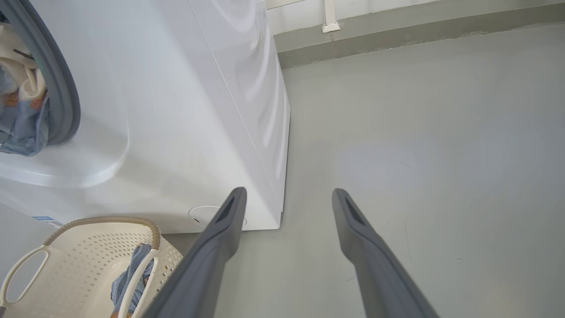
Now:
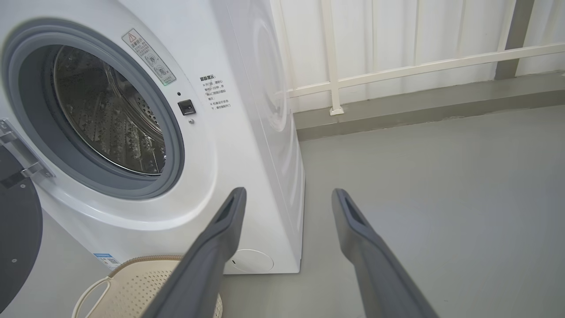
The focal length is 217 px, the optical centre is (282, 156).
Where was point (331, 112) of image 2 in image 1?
[324, 28]
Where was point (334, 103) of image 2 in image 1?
[328, 17]
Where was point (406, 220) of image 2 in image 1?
[414, 160]
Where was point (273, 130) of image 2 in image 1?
[221, 22]
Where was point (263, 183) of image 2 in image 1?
[203, 113]
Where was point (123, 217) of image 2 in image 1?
[41, 173]
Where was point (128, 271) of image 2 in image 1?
[70, 237]
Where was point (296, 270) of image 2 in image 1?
[276, 226]
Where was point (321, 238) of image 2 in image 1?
[308, 185]
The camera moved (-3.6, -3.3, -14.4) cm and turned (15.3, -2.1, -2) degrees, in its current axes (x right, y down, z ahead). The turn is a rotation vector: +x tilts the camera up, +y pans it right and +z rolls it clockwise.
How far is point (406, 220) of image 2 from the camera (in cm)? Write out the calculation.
In image 1: (414, 160)
Lens distortion: small
With the camera's turn undone = (414, 160) rotated by (-15.3, 2.1, 2) degrees = (430, 226)
Shift in x = 430 - 406 = 24 px
Pixels from centre = 430 - 282 = 148 px
Depth = (focal length * move right - pixels from centre * move ahead) / shift = (217 * (-3.6) - 148 * (-14.4)) / 24 = (-781.2 - (-2131.2)) / 24 = 1350 / 24 = 56.2 cm
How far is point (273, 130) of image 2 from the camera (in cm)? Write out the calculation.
In image 1: (221, 22)
Lens distortion: small
With the camera's turn undone = (221, 22) rotated by (-15.3, 2.1, 2) degrees = (239, 91)
Shift in y = 91 - 130 = -39 px
Pixels from centre = 91 - 156 = -65 px
Depth = (focal length * move down - pixels from centre * move ahead) / shift = (217 * (-3.3) - (-65) * (-14.4)) / (-39) = (-716.1 - 936) / (-39) = -1652.1 / (-39) = 42.4 cm
